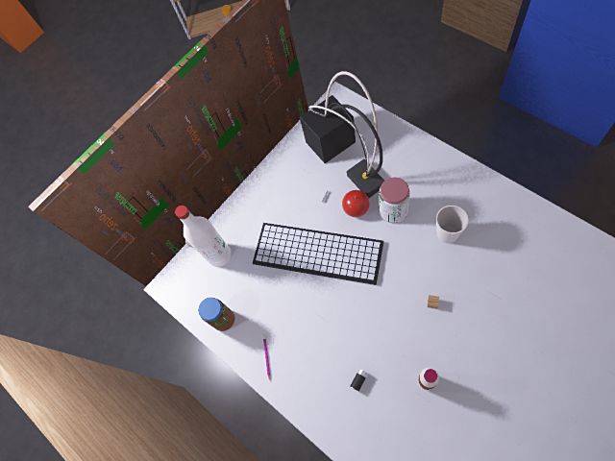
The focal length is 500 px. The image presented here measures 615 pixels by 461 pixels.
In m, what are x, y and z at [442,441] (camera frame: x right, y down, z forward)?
(0.323, 0.505, 1.187)

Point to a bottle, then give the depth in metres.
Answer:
(428,378), 1.143 metres

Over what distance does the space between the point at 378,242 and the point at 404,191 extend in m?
0.168

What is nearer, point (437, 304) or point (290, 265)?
point (437, 304)

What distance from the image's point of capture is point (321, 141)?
142.3 cm

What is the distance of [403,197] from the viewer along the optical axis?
1.305 metres

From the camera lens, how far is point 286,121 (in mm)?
1911

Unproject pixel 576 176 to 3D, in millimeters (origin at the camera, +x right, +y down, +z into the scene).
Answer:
(1234, -250, 2280)

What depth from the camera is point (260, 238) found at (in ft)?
4.754

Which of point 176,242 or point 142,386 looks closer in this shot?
point 142,386

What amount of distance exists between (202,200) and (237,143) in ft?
0.776

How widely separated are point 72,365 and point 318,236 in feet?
2.427

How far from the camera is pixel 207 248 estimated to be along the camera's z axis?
1318 mm

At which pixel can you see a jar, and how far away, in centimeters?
(216, 314), 125.8 centimeters

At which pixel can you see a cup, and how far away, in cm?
[451, 223], 138.4 cm

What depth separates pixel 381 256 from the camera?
4.521 ft

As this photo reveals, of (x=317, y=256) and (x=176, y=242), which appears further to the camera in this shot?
(x=176, y=242)

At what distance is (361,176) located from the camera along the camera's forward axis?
4.800ft

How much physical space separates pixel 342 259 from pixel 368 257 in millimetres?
72

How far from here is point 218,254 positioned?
138.2cm
